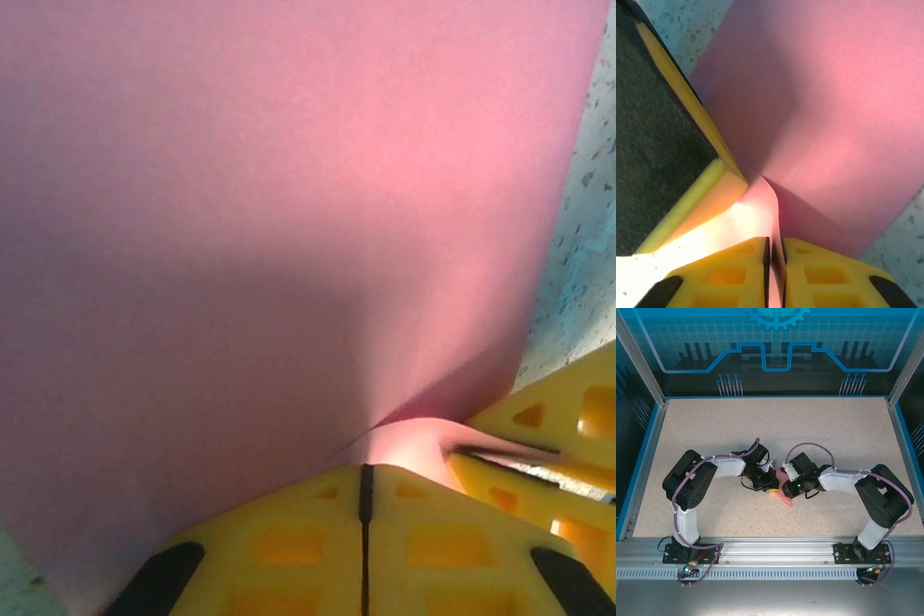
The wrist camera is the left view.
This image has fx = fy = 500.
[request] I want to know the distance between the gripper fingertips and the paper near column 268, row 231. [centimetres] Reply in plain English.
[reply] Measured from the fingertips, the paper near column 268, row 231 is 5.7 centimetres away.
